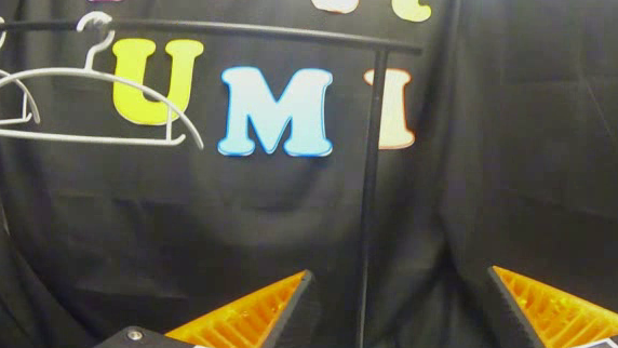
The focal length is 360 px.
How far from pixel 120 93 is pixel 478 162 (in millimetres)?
1249

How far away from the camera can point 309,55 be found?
1.084 meters

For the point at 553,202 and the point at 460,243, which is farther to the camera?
the point at 460,243

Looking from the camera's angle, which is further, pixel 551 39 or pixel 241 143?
pixel 241 143

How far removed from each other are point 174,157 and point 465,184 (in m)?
0.967

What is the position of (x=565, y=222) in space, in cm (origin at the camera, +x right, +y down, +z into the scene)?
(63.1, 17.0, 69.5)

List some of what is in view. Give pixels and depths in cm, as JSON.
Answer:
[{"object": "rail", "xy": [245, 32], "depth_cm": 40.3}]

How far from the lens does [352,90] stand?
3.634 feet

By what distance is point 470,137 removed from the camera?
3.589 ft

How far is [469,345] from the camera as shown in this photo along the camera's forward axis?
1081 millimetres

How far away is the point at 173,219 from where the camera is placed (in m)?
1.029

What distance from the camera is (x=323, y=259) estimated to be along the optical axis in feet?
3.673

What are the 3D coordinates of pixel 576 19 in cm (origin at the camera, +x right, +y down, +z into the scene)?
(67.9, -44.2, 60.8)

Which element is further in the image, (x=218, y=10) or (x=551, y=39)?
(x=218, y=10)

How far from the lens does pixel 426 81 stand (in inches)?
44.81

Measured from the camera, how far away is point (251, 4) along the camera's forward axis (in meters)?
1.054

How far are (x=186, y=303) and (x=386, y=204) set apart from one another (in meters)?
0.792

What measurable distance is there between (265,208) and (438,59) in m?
0.855
